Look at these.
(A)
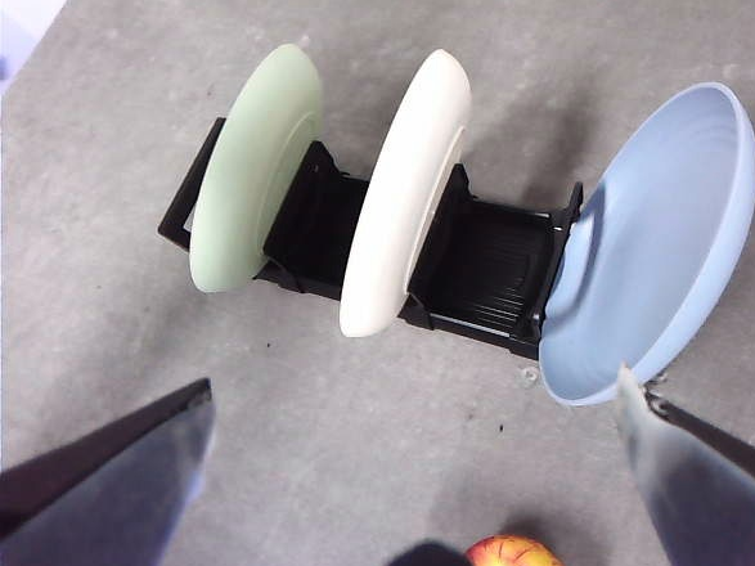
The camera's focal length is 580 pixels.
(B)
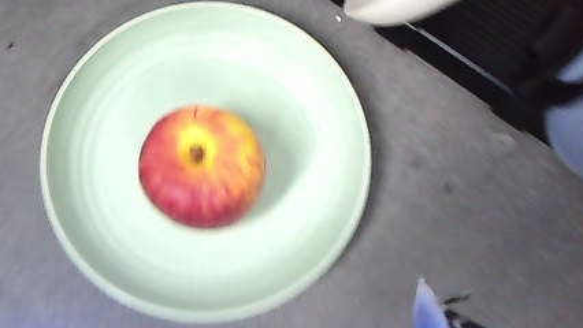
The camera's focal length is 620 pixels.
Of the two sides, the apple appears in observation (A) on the right.
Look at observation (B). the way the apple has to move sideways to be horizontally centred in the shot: right.
